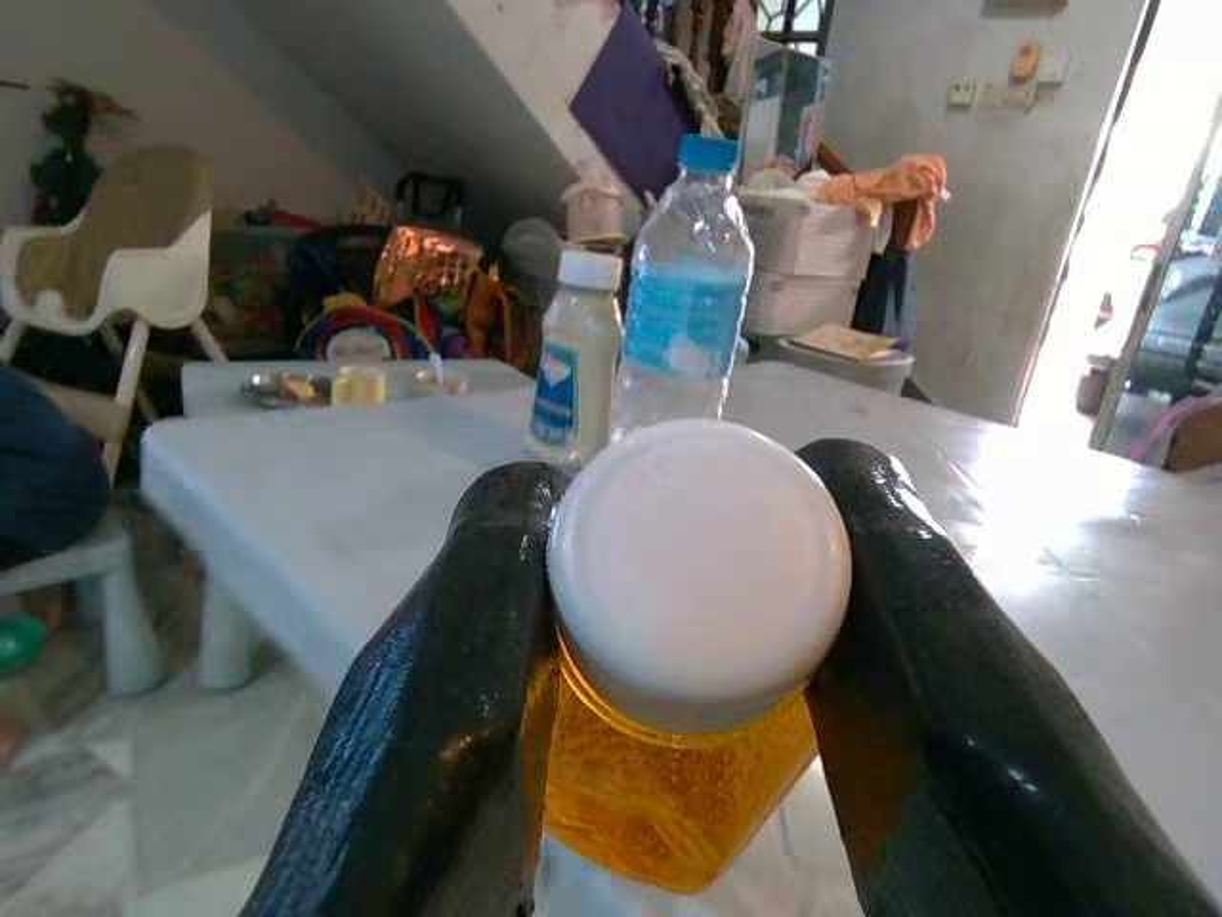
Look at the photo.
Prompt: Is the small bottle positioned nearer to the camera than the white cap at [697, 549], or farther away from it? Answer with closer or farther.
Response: Farther.

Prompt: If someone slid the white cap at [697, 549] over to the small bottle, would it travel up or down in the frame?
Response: Up.

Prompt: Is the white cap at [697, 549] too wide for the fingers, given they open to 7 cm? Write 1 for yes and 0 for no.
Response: 0

